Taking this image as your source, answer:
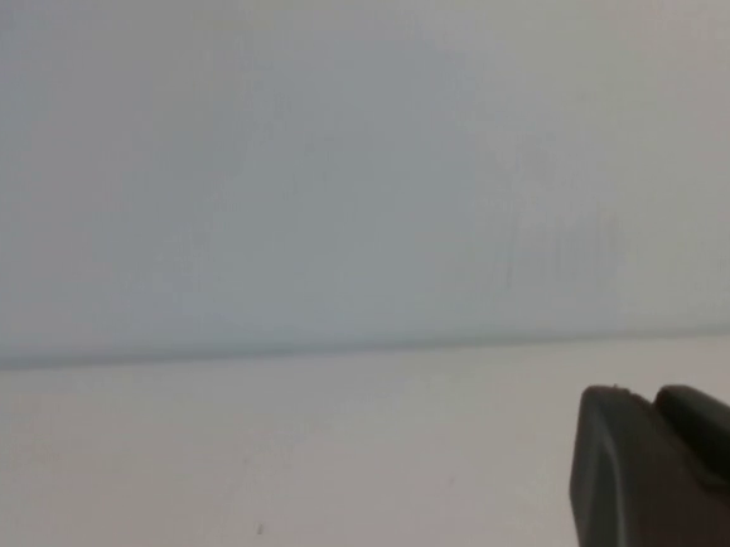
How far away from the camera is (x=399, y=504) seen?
39.6 centimetres

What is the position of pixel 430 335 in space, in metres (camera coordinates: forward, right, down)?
(0.600, 0.052, 0.049)

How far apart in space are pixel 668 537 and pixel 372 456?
38.9cm

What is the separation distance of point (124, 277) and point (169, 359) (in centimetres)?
7.5

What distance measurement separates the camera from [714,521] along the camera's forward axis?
6.6 cm

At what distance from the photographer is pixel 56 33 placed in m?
0.489

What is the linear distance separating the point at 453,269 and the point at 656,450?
0.497 m

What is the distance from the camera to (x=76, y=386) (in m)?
0.542

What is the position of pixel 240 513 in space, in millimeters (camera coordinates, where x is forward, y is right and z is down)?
(390, -64, 124)

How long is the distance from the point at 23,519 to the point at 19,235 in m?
0.225

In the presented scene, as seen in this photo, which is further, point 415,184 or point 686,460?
point 415,184

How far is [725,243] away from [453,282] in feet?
0.693

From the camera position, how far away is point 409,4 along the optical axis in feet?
1.655

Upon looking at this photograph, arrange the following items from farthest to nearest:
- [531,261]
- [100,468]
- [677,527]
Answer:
1. [531,261]
2. [100,468]
3. [677,527]

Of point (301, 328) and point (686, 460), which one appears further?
point (301, 328)

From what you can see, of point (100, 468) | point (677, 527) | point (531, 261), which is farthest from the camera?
point (531, 261)

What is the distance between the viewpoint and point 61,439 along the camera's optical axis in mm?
467

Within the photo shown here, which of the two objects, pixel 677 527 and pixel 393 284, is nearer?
pixel 677 527

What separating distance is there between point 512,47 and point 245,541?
0.360 metres

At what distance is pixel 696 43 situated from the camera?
0.536 metres

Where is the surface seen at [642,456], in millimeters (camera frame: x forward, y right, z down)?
(83, 30, 20)

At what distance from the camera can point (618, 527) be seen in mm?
67

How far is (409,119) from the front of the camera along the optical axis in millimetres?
534
